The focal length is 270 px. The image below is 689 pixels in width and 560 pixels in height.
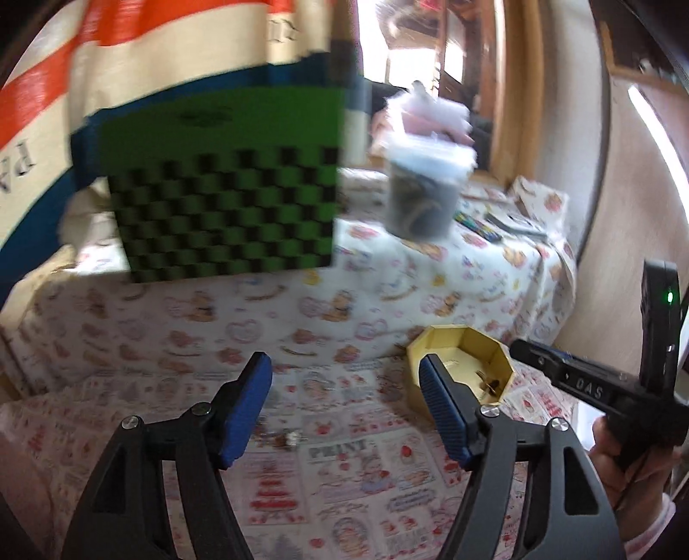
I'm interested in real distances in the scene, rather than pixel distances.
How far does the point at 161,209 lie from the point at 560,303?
54.5 centimetres

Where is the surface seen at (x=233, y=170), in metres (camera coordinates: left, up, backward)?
(0.068, 0.073, -0.144)

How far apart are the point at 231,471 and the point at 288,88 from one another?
0.293 meters

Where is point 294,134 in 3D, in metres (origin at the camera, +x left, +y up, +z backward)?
(0.029, 0.094, -0.140)

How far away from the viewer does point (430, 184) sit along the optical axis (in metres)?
0.221

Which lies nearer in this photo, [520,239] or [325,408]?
[325,408]

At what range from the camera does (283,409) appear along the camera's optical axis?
0.243 m

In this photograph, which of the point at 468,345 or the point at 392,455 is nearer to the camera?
the point at 392,455

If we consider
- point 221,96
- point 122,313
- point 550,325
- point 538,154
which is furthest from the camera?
point 550,325

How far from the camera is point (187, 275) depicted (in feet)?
0.589

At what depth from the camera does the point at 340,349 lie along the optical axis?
0.290 m

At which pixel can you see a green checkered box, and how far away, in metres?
[224,202], 0.155 metres

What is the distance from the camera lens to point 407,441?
0.219 meters

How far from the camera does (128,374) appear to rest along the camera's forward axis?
23.9 cm

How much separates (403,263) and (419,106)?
297mm

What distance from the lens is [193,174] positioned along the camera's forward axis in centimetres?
13.8

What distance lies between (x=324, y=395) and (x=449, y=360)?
161 mm

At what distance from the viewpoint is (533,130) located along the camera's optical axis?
306mm

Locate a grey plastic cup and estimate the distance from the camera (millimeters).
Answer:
(424, 198), 231 millimeters
